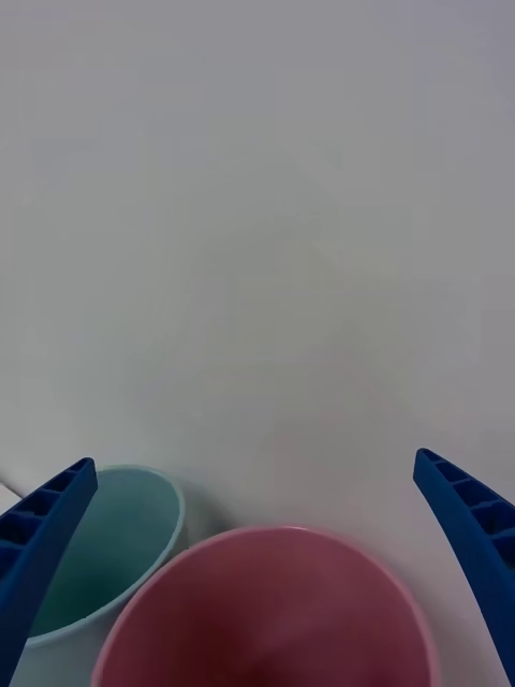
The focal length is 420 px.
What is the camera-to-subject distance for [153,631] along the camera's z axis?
24.9cm

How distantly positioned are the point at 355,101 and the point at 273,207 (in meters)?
0.066

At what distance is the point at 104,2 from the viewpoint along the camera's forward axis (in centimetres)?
25.9

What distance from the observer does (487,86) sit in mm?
161

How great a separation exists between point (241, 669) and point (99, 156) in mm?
381

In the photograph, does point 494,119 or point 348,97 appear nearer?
point 494,119

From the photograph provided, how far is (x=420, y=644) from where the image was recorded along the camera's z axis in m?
0.201

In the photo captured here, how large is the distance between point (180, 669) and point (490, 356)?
0.862 feet

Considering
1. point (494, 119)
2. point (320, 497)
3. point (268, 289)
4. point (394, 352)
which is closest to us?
point (494, 119)

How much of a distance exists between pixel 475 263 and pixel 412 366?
0.059 m

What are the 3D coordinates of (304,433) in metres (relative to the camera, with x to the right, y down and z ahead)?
(0.033, 0.057, 0.277)

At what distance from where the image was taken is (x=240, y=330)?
27.8 cm

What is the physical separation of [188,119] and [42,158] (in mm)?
168

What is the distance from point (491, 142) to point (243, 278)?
14.5 cm

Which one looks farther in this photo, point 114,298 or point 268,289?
point 114,298

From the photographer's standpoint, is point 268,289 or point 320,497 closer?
point 268,289

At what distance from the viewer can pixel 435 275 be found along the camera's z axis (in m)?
0.195

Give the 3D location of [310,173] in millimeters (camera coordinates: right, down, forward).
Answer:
(29, -88, 213)

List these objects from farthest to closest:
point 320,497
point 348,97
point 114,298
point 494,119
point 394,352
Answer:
point 114,298
point 320,497
point 394,352
point 348,97
point 494,119

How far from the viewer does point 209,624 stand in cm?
28.2

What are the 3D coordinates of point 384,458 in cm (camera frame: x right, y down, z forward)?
(7.7, 6.6, 24.6)

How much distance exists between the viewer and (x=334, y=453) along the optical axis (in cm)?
26.8

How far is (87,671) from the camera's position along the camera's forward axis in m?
0.244
